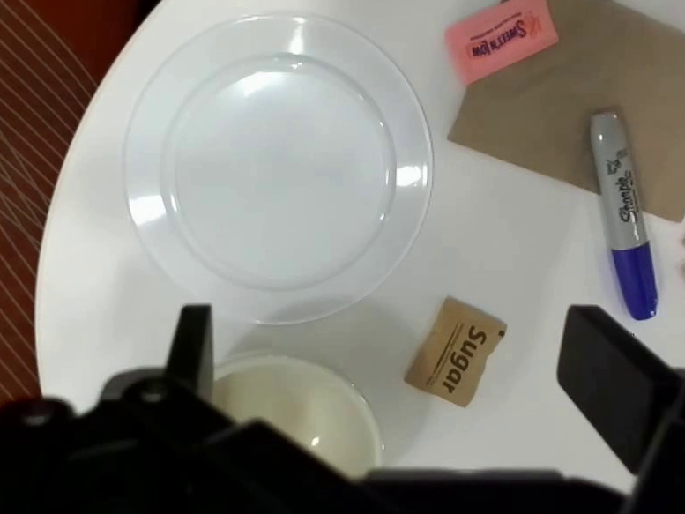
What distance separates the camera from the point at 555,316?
44.8cm

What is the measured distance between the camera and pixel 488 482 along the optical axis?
9.9 centimetres

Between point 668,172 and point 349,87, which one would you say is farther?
point 668,172

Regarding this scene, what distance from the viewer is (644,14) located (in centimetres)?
41.3

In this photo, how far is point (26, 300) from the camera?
2.160ft

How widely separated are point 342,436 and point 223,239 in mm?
157

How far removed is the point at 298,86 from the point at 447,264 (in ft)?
0.485

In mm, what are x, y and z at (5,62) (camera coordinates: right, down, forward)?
(-331, -193, 603)

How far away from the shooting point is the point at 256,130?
0.388 metres

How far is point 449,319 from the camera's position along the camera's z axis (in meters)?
0.433

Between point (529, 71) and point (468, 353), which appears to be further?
point (468, 353)

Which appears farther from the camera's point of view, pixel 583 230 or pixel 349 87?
pixel 583 230

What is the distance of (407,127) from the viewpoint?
0.402 metres

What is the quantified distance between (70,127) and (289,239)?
355 mm

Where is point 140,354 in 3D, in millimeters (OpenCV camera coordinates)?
(-133, 65, 413)

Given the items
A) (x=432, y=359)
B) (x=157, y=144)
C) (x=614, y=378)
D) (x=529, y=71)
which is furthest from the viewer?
(x=432, y=359)

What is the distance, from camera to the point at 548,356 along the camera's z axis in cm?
45.4

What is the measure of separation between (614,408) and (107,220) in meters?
0.326

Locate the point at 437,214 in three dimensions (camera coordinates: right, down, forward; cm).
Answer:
(5.9, -2.7, 41.9)

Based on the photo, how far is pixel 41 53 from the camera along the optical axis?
0.609 metres

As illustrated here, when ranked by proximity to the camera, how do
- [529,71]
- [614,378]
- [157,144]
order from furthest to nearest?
[529,71]
[157,144]
[614,378]

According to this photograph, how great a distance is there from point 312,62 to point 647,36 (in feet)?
0.667

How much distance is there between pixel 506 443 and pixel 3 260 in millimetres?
518
